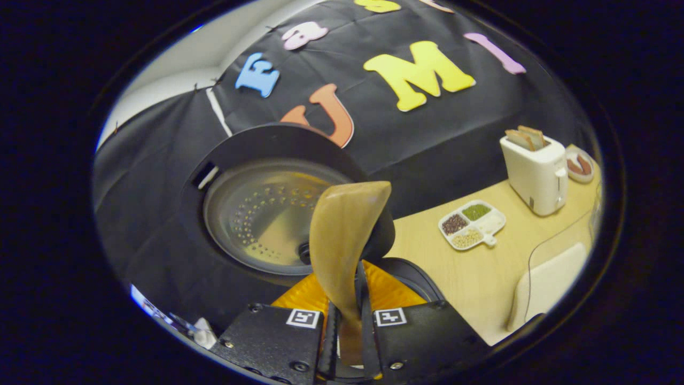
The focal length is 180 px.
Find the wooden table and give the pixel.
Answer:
(481, 278)

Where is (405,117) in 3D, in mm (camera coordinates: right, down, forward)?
(218, -317, 523)

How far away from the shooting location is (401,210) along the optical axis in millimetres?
663

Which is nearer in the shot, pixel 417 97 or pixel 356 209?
pixel 356 209

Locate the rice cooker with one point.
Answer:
[267, 214]

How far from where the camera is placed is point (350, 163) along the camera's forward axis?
130mm

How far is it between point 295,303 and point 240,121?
936mm

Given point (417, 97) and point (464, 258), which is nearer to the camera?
point (464, 258)

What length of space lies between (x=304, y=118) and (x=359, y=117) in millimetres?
234

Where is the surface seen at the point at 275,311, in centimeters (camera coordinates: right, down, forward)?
(-3.3, 6.3, 6.0)

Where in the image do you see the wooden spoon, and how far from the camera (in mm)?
(344,235), 73 mm

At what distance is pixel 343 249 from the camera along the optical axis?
0.075 m

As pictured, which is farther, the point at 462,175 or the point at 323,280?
the point at 462,175

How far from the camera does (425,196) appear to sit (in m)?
0.607

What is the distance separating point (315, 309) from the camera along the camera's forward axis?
7.4cm

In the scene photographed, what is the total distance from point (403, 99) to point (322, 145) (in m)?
0.562

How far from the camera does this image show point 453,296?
9.40 inches

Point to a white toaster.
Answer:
(534,171)

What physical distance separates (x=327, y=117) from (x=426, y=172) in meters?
0.447

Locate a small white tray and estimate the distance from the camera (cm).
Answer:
(473, 224), 34.9 cm

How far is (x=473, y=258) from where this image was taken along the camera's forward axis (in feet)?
0.924

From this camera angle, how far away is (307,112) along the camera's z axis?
0.626 metres
